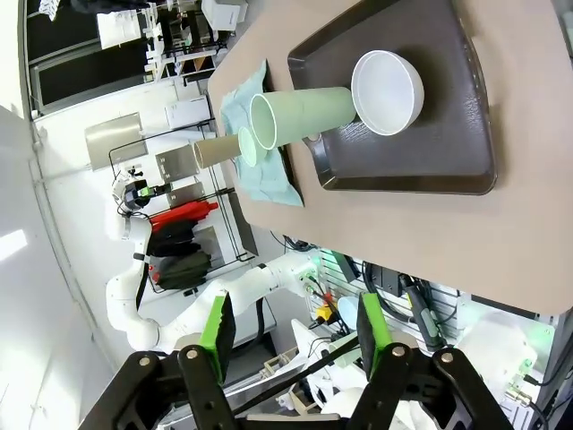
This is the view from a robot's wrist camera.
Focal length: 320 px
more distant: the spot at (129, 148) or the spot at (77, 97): The spot at (129, 148).
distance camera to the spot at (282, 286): 1.167 m.
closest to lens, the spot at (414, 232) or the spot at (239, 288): The spot at (414, 232).
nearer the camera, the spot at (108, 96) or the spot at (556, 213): The spot at (556, 213).
